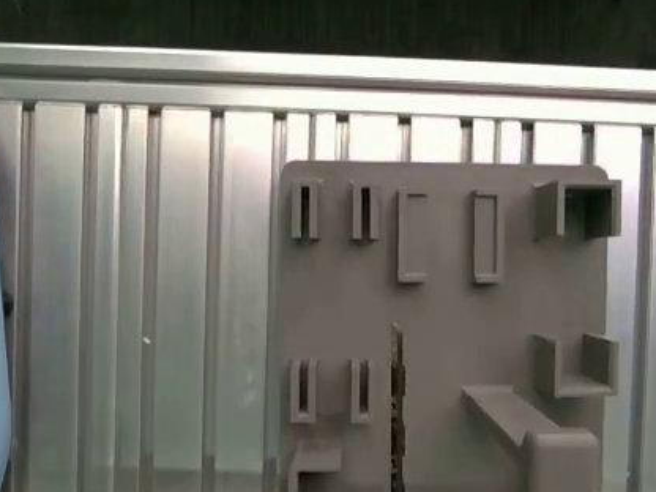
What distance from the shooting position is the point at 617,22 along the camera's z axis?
1210mm

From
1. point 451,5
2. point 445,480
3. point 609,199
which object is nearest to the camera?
point 609,199

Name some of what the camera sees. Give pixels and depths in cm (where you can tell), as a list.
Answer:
- slatted metal table (155, 366): 39.8 cm
- holder (448, 350): 38.9 cm
- ram (398, 402)

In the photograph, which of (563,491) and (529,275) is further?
(529,275)

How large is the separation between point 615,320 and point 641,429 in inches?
2.92

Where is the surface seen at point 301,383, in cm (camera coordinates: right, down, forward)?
(-1.5, 8.4, 37.6)

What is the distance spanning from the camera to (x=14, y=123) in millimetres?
403

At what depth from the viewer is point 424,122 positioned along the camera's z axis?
1.314 feet

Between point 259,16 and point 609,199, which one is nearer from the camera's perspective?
point 609,199

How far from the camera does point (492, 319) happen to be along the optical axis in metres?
0.388

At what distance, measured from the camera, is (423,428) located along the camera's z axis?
38.8 cm

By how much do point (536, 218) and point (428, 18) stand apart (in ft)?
3.060

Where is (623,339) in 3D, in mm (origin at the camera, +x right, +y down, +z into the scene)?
(192, 61, 394)

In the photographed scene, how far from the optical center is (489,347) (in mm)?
388

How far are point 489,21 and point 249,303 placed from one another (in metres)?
1.008

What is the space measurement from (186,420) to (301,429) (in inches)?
2.91

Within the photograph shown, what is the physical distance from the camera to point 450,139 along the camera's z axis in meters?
0.400

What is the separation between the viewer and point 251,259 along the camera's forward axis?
0.399m
